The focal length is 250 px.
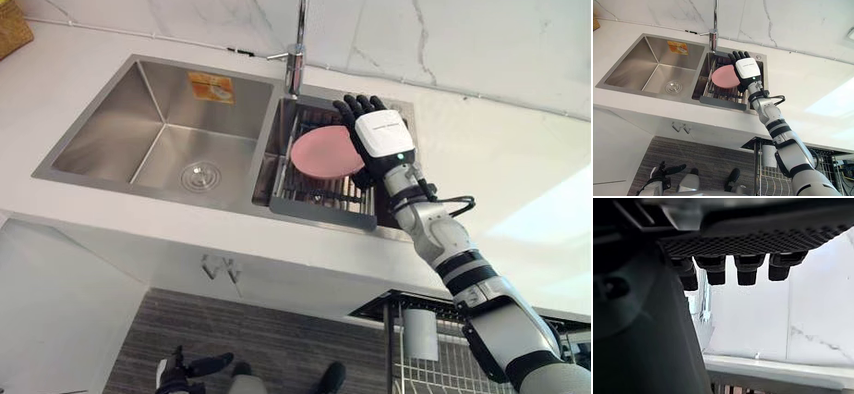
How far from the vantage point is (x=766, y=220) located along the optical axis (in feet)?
0.194

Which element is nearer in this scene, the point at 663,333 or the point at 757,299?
the point at 663,333

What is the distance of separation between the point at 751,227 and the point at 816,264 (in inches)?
15.37

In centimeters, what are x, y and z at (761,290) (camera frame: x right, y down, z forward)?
(7.0, -0.9, 45.8)

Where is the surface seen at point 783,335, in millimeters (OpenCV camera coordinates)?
(105, 70, 430)

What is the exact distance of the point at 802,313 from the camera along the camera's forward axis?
1.380ft

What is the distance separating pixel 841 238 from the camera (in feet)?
1.342

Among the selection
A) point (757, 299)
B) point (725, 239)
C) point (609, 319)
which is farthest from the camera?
point (757, 299)

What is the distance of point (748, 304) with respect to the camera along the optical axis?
1.531 ft

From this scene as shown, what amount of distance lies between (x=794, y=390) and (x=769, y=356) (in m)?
0.182

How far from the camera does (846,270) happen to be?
15.70 inches

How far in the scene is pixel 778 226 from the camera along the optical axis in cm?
6.3

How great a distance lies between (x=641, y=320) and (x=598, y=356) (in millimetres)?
11

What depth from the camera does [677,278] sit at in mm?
66

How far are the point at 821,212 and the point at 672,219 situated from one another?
3.2cm

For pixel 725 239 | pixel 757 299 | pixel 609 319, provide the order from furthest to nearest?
1. pixel 757 299
2. pixel 725 239
3. pixel 609 319

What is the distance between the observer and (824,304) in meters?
0.407

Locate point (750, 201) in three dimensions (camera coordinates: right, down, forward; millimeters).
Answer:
(6, -19, 53)

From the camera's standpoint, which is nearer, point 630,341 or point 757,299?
point 630,341

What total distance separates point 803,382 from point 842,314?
187mm

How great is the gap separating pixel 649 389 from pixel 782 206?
0.160 ft

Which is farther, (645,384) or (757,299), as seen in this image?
(757,299)

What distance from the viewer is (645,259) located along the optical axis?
0.056 metres
